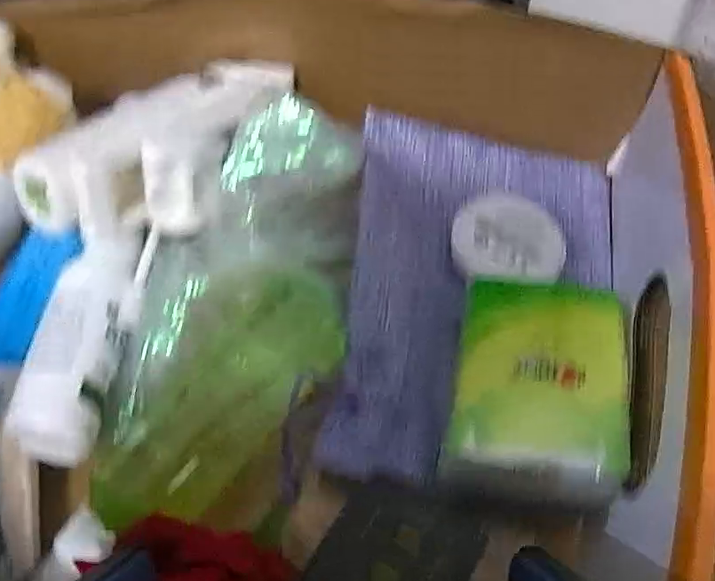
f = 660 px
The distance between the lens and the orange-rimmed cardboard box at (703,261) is 15.1 cm.
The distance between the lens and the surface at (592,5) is 31.9 cm.
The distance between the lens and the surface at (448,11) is 19.4 cm.
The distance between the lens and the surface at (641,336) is 17.9 cm.
